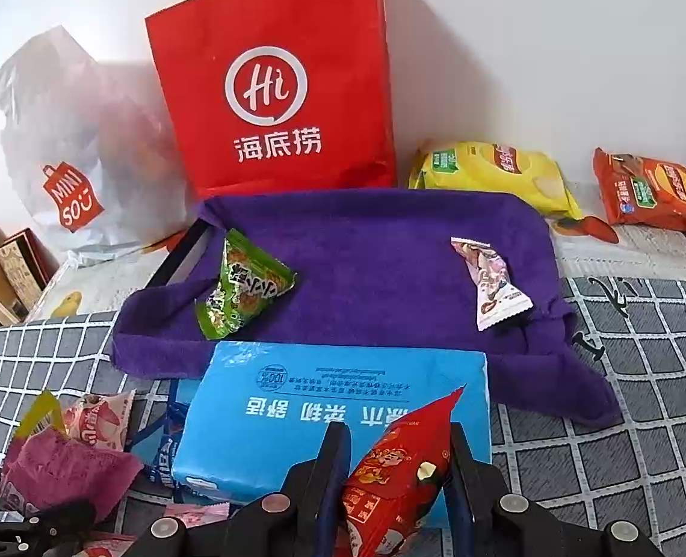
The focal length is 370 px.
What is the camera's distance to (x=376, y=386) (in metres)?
0.167

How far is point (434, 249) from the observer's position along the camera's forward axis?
325mm

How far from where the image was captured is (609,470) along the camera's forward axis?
155 millimetres

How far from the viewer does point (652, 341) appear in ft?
0.705

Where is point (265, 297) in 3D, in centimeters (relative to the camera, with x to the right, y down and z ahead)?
(-6.1, 1.4, 28.6)

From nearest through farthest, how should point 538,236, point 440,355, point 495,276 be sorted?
point 440,355, point 495,276, point 538,236

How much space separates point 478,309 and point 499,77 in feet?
1.004

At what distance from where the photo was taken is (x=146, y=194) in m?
0.391

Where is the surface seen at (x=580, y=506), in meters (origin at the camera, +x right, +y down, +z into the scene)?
(0.130, 0.123, 0.145)

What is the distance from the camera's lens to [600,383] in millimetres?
184

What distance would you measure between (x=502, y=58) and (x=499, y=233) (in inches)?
8.89

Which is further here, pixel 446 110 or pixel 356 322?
pixel 446 110

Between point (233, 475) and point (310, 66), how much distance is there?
0.322 meters

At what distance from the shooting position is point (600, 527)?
0.433 ft

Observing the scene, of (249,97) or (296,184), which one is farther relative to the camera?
(296,184)

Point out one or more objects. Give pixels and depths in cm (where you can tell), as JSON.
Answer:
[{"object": "white-and-brown candy", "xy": [487, 284], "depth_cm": 25.2}, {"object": "red packet", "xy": [394, 495], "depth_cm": 7.6}, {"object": "pink snack bag", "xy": [63, 465]}, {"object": "tissue pack", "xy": [278, 411], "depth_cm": 16.5}, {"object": "green triangular packet", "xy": [240, 284], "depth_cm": 26.9}]

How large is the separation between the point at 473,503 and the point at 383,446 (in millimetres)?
32

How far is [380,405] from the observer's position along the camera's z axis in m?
0.159
